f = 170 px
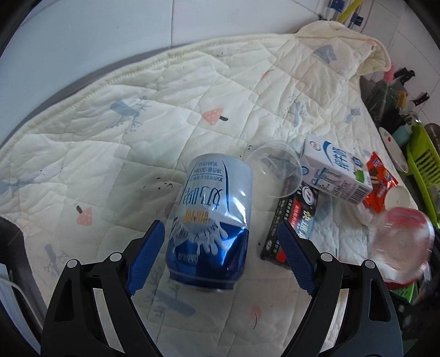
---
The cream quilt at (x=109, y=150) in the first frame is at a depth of 16.3 centimeters.
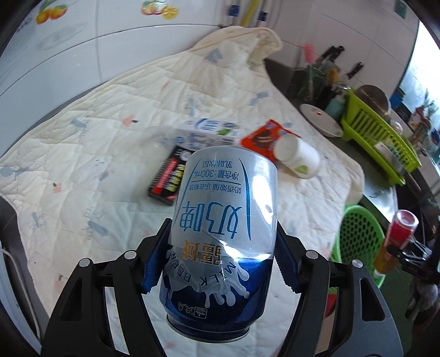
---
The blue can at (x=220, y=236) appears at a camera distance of 7.6 centimeters.
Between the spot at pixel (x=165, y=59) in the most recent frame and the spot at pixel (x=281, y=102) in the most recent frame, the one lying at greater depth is the spot at pixel (x=281, y=102) in the most recent frame.
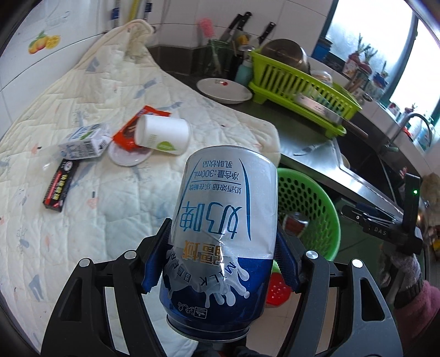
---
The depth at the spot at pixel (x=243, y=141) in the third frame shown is 38.0 centimeters.
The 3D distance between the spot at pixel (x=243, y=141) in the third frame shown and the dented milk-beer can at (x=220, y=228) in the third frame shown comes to 32.4 centimeters.
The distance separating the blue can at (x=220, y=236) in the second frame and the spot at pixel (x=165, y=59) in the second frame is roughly 39.5 centimeters.
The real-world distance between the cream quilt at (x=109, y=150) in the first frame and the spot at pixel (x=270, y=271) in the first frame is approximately 22.3 centimeters.
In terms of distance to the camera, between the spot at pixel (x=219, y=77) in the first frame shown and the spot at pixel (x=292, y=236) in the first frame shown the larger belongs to the spot at pixel (x=219, y=77) in the first frame shown.
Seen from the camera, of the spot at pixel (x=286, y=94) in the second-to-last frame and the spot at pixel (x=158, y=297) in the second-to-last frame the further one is the spot at pixel (x=286, y=94) in the second-to-last frame.
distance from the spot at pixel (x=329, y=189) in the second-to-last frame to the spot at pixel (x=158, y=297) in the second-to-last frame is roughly 37.8 centimeters
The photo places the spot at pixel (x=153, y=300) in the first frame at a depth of 12.4 centimeters.
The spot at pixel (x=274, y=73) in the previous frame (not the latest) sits 60.1 centimeters from the camera.
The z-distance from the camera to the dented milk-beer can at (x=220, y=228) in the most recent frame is 7.8 centimeters.
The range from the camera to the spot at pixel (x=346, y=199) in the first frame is 17.8 centimeters.
